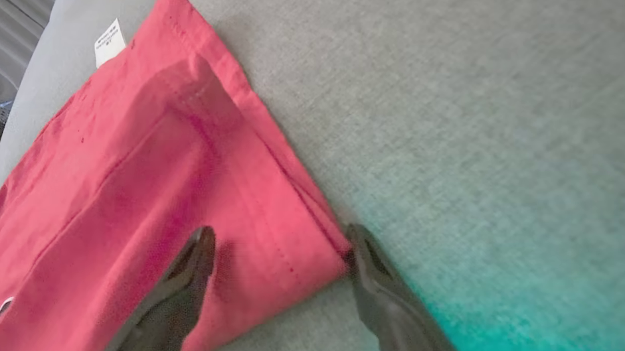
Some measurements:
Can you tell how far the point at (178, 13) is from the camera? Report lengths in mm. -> approx. 165 millimeters
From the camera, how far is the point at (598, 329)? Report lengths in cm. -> approx. 6.7 centimeters
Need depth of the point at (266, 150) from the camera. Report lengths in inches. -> approx. 4.5 inches
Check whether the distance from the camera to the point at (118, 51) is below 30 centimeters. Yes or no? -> yes
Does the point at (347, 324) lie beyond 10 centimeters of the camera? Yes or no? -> no
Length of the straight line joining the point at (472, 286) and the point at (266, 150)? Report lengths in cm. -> approx. 7.3 centimeters
